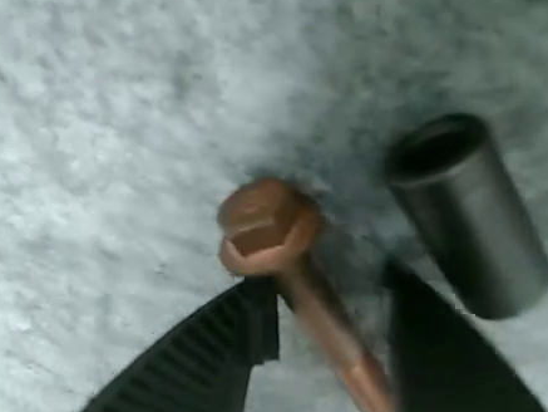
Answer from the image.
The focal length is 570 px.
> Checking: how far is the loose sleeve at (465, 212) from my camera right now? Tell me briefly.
Looks like 89 millimetres.
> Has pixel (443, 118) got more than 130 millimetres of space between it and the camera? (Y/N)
N
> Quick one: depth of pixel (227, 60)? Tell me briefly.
About 99 millimetres from the camera.
